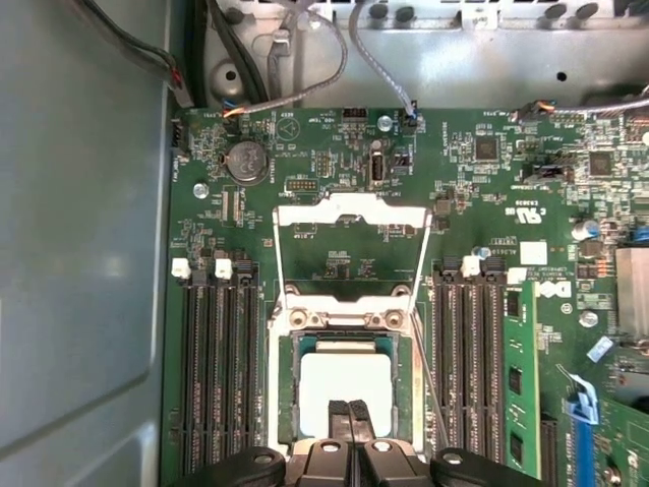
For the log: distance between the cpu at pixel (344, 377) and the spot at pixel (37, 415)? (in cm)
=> About 11.9 cm.
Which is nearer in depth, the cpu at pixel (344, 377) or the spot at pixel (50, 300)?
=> The nearer one is the spot at pixel (50, 300).
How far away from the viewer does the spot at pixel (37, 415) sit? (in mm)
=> I'd estimate 117 mm.
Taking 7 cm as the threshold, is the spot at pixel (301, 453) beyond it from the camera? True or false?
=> True.
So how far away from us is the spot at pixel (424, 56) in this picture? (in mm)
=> Roughly 227 mm.
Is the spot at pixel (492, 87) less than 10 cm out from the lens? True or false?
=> False.
